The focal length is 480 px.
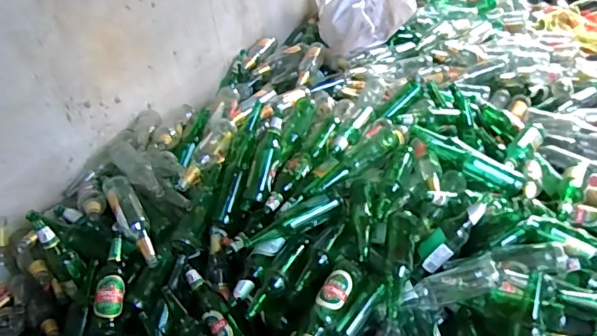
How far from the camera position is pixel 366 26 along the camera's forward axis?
1.716 metres

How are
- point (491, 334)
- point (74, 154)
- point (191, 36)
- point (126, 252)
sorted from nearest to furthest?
point (491, 334) < point (126, 252) < point (74, 154) < point (191, 36)

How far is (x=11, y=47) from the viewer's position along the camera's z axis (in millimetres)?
1137

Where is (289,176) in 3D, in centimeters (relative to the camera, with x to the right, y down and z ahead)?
(-2.3, 2.2, 124.2)

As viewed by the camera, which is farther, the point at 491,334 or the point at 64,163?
the point at 64,163

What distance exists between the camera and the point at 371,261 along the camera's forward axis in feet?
3.746

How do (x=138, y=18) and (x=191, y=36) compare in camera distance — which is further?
(x=191, y=36)

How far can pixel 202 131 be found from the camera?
4.587ft

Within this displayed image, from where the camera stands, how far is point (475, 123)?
1.423m

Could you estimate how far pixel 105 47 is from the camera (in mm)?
1346

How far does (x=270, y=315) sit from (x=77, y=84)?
803mm

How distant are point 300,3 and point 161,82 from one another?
2.809ft

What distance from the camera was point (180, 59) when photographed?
158.2cm

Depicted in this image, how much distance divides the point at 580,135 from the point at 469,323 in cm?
84.6

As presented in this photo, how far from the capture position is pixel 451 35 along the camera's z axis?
1839 millimetres

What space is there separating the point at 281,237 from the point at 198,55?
80.3 cm

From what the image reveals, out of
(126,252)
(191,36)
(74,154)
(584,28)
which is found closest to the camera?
(126,252)

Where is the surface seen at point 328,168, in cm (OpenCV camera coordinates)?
(7.8, 0.1, 123.5)

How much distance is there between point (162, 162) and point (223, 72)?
0.596 metres

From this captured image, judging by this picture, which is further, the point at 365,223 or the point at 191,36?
the point at 191,36

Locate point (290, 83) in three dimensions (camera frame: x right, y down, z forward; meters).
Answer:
(-0.028, -0.306, 1.742)

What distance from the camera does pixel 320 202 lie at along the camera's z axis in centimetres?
117.4

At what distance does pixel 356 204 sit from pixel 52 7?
90.3 centimetres
